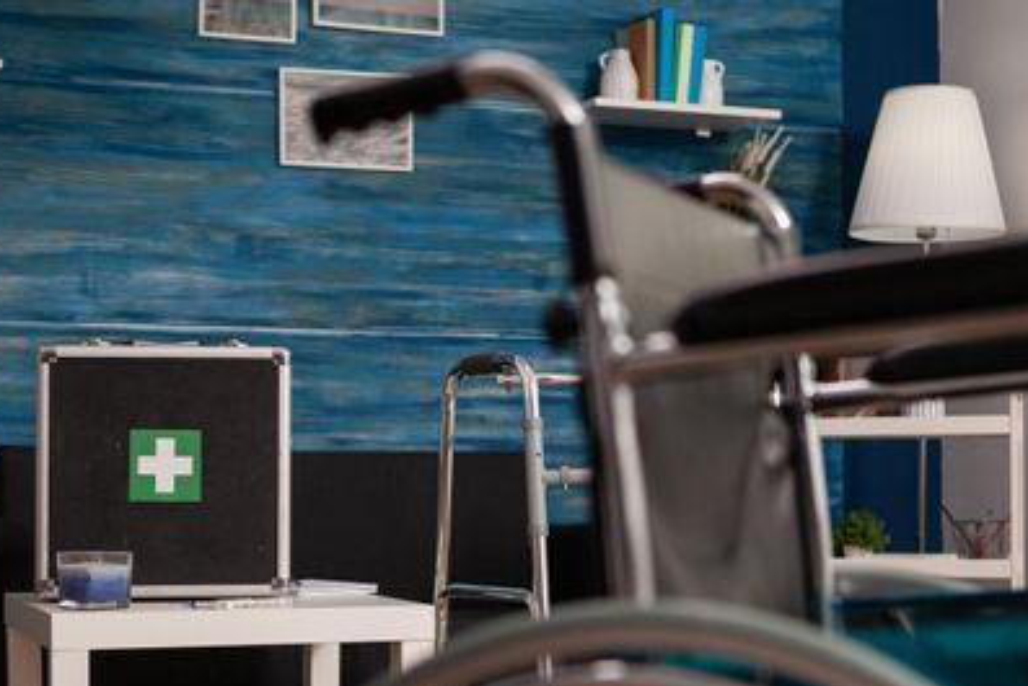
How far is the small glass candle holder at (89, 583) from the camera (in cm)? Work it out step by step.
Endpoints: (56, 579), (132, 579)
Actual span ≈ 11.7 cm
Apparent span = 132 - 56 = 76 px
Focal length ≈ 2150 px
Distance = focal length · actual span / apparent span = 2150 · 11.7 / 76 = 331.0 cm
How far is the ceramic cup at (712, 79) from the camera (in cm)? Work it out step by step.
Endpoints: (713, 58), (711, 107)
Actual span ≈ 11.9 cm
Apparent span = √((713 - 711)² + (107 - 58)²) = 49 px
Distance = focal length · actual span / apparent span = 2150 · 11.9 / 49 = 522.1 cm
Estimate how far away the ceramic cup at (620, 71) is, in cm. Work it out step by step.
Endpoints: (618, 47), (618, 100)
Actual span ≈ 12.7 cm
Apparent span = 100 - 47 = 53 px
Distance = focal length · actual span / apparent span = 2150 · 12.7 / 53 = 515.2 cm
